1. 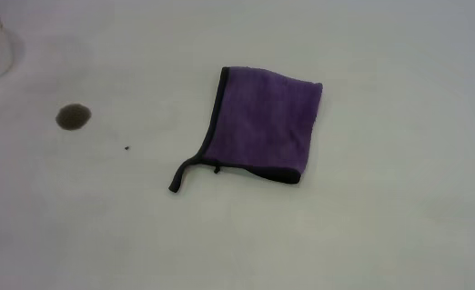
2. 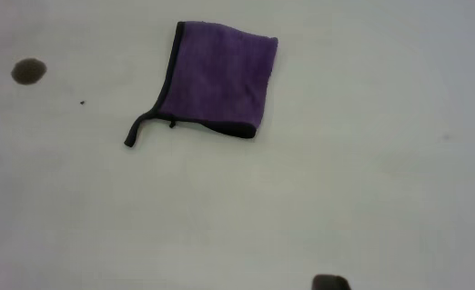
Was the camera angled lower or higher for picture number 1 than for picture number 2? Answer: higher
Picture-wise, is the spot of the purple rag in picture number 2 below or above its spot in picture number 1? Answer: above
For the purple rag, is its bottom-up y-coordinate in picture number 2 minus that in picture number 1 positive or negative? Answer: positive
